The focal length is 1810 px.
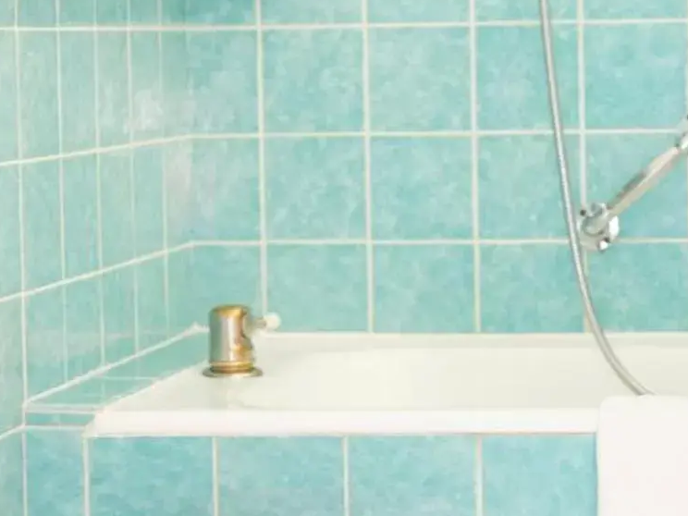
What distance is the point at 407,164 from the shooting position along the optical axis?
111 inches

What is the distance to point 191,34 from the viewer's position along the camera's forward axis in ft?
9.41

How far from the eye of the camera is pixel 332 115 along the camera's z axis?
283cm

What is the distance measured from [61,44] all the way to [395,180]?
64 cm

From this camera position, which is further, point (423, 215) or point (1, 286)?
point (423, 215)

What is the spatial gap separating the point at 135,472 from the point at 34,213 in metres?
0.35

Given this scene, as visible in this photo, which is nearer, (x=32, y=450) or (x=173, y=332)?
(x=32, y=450)

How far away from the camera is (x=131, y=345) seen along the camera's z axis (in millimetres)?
2624

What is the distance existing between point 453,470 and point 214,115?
948mm

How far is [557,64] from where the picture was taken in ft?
8.97

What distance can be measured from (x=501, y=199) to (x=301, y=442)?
0.75 meters

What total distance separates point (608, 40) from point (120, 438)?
3.22 feet

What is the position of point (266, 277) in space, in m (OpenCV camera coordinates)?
(-0.12, 0.03, 2.89)

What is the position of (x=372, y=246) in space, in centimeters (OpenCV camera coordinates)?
(4, -2, 284)

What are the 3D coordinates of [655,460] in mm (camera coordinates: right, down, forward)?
(352, 230, 2047)

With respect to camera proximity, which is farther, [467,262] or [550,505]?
[467,262]

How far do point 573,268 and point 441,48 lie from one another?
15.6 inches

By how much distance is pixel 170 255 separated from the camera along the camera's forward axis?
2807 mm

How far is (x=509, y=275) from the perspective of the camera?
9.17ft

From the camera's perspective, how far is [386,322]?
2.84m

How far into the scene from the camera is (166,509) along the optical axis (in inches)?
87.3
